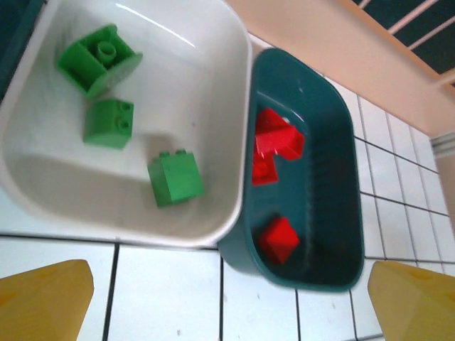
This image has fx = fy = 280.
From this photo, how wide is the small green plastic brick at (174,174)? In centimeters, please. Digits only.
4.2
Tell me which of the teal container at (316,195) and the white container at (188,87) is more distant from the lens.
teal container
